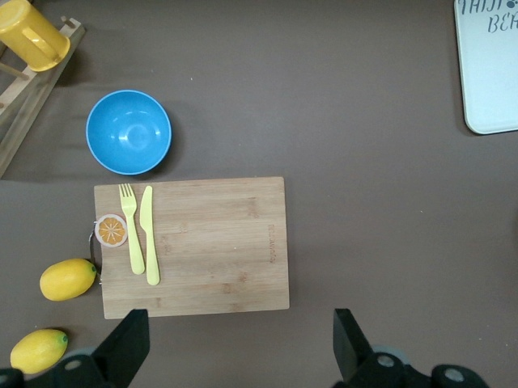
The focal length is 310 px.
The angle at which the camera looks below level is 88 deg.
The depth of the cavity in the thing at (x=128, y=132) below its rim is 4.0 cm.
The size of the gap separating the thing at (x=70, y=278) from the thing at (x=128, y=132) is 15.8 cm.
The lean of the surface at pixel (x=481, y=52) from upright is 89 deg.
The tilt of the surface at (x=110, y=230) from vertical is 89 deg.
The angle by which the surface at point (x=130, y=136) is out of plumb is 81 deg.
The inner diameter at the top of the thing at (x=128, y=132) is 12.3 cm.
